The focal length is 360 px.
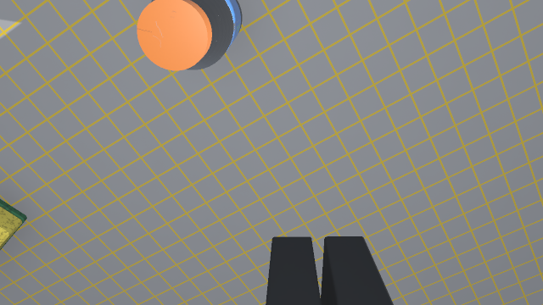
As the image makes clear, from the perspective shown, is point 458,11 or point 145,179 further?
point 145,179

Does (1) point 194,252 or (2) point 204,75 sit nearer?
(2) point 204,75

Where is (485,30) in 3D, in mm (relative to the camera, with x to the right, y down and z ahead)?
(158, -90, 269)

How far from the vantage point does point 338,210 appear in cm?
33.1

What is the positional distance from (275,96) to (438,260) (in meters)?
0.230

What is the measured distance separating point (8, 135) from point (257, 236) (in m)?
0.228

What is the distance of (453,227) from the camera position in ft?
1.116

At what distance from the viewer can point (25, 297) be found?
372 millimetres

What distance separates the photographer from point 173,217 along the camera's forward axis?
33.3 centimetres

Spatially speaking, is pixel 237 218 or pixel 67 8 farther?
pixel 237 218

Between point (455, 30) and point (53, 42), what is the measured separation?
297 millimetres

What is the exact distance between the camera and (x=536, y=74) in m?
0.282

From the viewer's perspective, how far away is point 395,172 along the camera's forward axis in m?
0.316

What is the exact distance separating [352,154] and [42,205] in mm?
279

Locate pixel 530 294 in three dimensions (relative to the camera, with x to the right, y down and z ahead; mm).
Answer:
(267, 146, 375)

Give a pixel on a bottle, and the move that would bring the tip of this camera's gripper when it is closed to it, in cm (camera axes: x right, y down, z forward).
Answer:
(187, 31), offset (-4.7, -8.2, 6.4)

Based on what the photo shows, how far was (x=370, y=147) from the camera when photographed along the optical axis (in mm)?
306

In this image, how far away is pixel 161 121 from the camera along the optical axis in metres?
0.295
